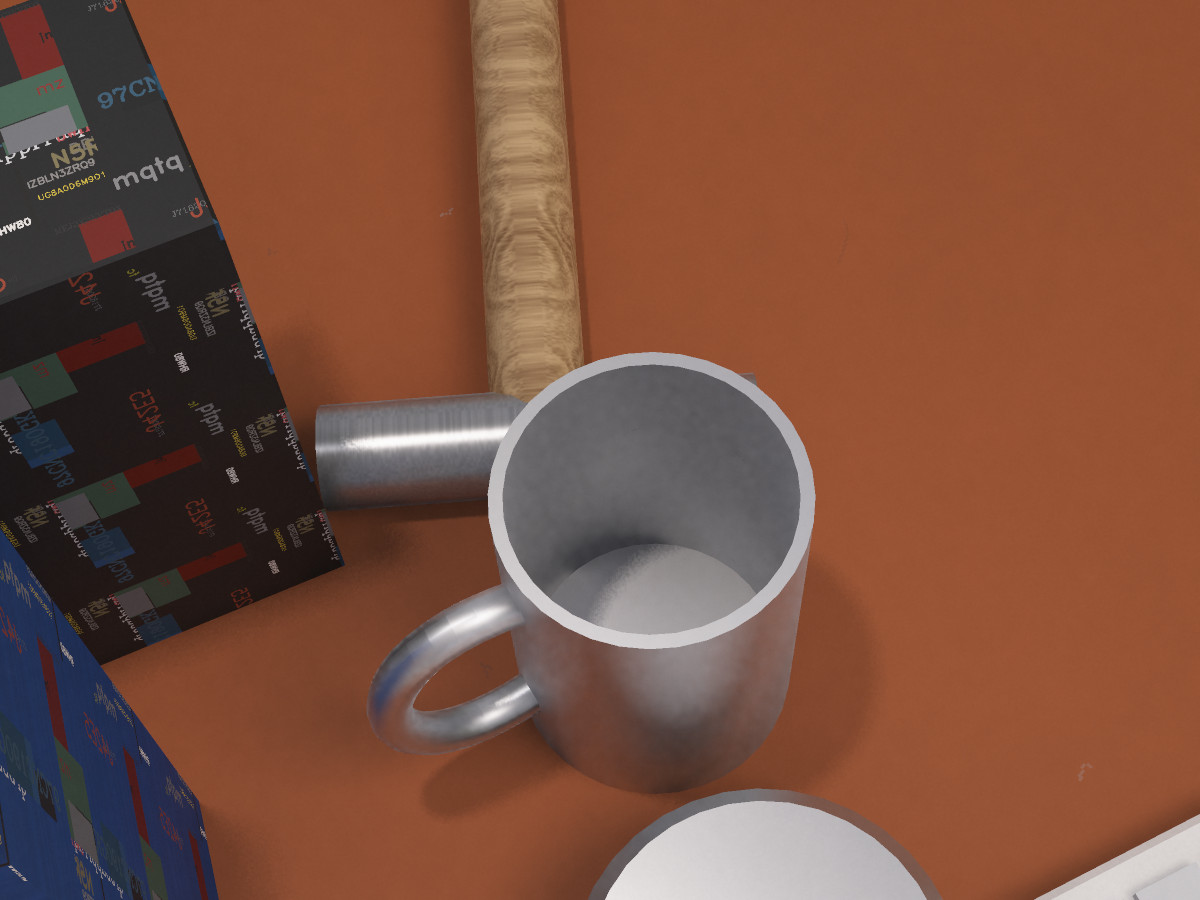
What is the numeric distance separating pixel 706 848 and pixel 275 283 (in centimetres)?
20.4

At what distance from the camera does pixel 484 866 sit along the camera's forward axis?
47.5 centimetres

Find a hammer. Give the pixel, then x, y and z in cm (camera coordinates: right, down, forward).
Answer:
[515, 286], at (-2.2, -4.2, 51.6)

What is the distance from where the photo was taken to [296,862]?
476 mm

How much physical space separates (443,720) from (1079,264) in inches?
8.55

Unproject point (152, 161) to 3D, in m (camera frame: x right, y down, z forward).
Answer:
(-0.083, -0.053, 0.372)

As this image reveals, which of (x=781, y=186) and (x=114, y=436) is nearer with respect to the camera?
(x=114, y=436)

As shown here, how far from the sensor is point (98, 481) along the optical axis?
425mm

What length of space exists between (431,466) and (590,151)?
0.117 m

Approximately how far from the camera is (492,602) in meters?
0.413

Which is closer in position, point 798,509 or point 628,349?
point 798,509

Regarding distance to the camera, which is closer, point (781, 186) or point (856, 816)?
point (856, 816)

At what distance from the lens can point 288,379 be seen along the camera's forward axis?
53.5cm

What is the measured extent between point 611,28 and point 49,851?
0.340m

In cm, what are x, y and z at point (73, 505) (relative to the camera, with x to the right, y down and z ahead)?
(-11.2, 1.2, 42.9)

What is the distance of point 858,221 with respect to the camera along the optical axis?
0.551 m

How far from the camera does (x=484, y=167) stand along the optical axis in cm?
53.9

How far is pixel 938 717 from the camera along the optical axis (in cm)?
48.7
